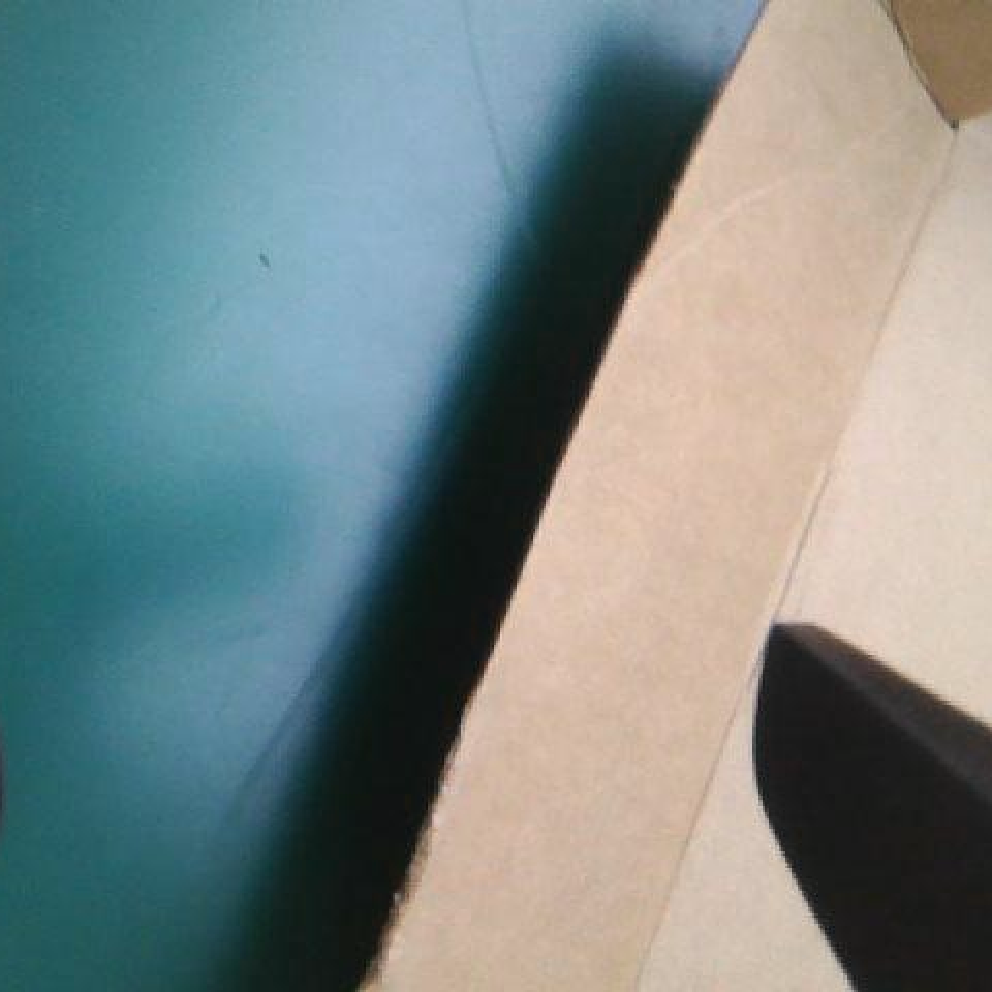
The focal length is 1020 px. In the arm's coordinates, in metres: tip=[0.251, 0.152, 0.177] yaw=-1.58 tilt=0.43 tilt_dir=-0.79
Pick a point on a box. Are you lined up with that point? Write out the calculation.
Box: at (819, 505)
Spot straight below the gripper: (220, 566)
Offset right in the picture ≈ 0.161 m
Offset up in the picture ≈ 0.002 m
Picture right, in the arm's axes = (cos(yaw), sin(yaw)) = (cos(-1.58), sin(-1.58)) = (-0.009, -1.000)
Picture up, in the arm's axes = (-sin(yaw), cos(yaw)) = (1.000, -0.009)
Move = offset right * picture right + offset up * picture up = 0.161 * (-0.009, -1.000) + 0.002 * (1.000, -0.009) = (0.001, -0.161) m
Goal = tip + move = (0.251, 0.152) + (0.001, -0.161) = (0.252, -0.009) m
Distance to move = sqrt(0.001^2 + (-0.161)^2) = 0.161 m
Lined up (within 0.02 m)? 0.161 >= 0.02, so no
